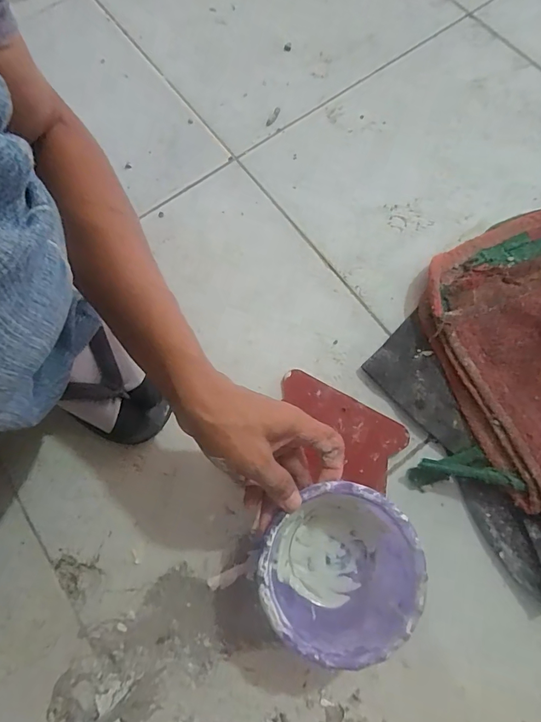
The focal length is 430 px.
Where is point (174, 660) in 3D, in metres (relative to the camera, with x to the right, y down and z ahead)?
(-0.084, 0.263, 0.400)

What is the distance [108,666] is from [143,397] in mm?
236

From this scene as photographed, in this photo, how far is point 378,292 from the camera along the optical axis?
18.49 inches

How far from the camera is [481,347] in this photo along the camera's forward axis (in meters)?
0.421

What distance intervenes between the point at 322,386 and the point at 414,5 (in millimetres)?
575

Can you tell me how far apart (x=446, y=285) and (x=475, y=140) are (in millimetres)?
215

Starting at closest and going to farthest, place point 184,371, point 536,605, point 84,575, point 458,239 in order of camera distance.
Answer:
point 184,371, point 536,605, point 84,575, point 458,239

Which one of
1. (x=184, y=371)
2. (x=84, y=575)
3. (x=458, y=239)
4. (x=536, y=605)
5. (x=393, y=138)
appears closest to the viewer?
(x=184, y=371)

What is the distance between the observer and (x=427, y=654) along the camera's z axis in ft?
1.272

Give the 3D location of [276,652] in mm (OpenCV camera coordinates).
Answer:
(7, 255, 394)

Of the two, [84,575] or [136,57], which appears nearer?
[84,575]

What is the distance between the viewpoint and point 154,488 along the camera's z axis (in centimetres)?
43.9

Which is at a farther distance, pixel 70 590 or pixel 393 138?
pixel 393 138

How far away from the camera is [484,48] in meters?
0.550

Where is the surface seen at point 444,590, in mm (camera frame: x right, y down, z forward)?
(161, 209, 400)

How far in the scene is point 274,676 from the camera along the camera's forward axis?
1.278 feet

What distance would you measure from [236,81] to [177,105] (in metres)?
0.088

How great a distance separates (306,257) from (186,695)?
0.434m

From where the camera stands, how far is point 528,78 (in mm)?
533

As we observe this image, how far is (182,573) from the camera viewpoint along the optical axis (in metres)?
0.417

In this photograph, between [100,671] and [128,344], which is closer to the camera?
[128,344]

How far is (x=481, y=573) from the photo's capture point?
39.6cm

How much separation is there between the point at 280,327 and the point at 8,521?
332 millimetres
